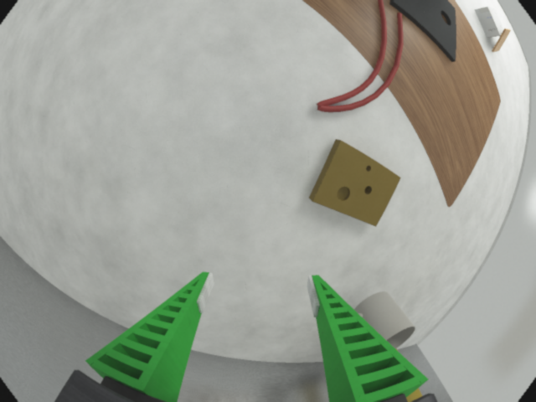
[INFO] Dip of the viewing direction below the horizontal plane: 69 deg
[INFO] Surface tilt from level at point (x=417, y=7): 0 deg
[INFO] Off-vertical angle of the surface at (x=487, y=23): 0 deg
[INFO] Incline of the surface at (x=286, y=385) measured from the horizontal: 90 deg
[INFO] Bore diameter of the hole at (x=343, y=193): 0.6in
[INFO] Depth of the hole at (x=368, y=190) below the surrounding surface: 0.3in
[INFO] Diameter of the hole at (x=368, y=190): 0.4in
